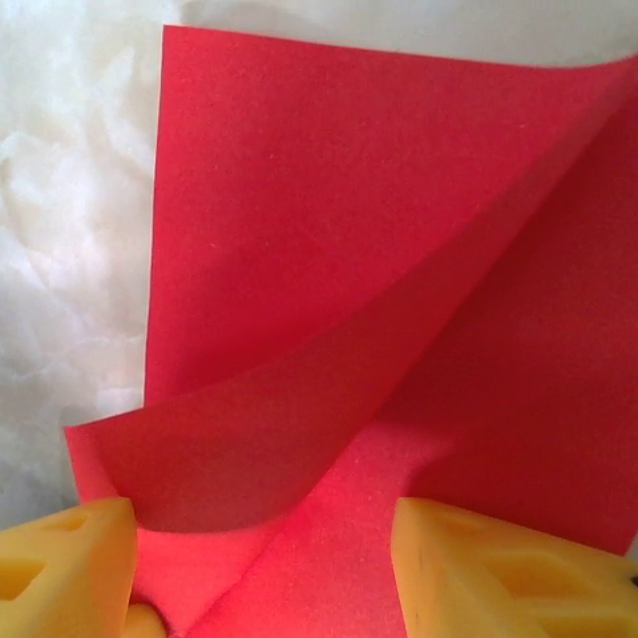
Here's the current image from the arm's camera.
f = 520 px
(1) hand lined up w/ the red sheet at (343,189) to within 3 centimetres? (yes/no)
Solution: no
